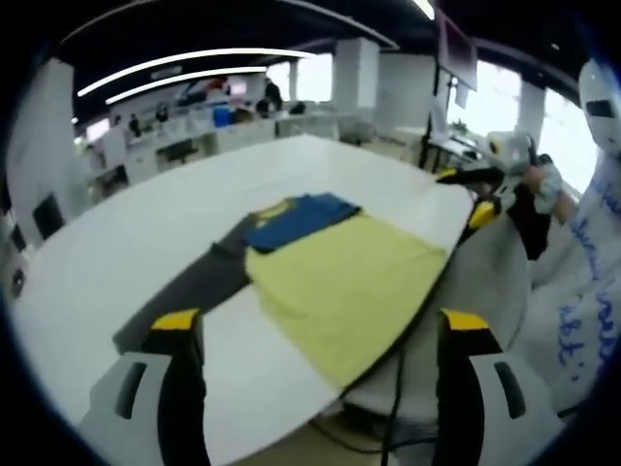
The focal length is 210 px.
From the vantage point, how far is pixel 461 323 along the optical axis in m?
0.075

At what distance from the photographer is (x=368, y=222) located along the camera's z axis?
1.677 ft

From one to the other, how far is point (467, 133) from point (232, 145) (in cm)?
367.0

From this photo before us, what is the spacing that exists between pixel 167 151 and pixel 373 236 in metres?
3.302

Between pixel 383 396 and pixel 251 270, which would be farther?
pixel 251 270

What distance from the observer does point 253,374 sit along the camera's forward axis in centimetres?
21.6

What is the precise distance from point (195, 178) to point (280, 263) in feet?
2.111

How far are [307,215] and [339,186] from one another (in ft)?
0.702

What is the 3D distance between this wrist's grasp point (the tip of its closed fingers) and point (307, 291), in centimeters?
22.1

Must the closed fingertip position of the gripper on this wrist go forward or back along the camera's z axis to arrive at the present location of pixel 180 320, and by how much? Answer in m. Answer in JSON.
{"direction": "back", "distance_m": 0.048}

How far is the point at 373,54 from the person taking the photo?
129.42 inches

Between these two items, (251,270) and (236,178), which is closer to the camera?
(251,270)

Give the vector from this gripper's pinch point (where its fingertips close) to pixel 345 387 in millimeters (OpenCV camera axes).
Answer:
(38, 158, 82)

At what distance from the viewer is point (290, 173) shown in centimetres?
77.6

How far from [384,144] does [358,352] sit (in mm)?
4859

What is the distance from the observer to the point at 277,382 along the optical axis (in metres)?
0.211

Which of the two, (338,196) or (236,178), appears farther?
(236,178)

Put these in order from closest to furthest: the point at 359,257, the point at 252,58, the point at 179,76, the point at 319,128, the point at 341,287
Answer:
the point at 341,287, the point at 359,257, the point at 319,128, the point at 179,76, the point at 252,58

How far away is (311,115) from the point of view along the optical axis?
252.4 cm

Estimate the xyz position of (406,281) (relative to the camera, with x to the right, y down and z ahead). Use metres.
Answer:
(0.166, 0.102, 0.358)

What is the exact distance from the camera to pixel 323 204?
22.23 inches

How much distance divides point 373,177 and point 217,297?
26.67 inches

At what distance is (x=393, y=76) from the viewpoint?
3.811 m

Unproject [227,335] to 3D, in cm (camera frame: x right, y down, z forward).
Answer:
(-13.8, 16.3, 25.9)

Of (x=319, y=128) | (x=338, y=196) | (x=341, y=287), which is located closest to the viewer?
(x=341, y=287)

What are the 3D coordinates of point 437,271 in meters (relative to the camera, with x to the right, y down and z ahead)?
(0.249, 0.092, 0.376)

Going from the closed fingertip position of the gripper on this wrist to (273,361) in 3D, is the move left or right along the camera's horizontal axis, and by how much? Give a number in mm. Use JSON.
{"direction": "left", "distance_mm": 60}
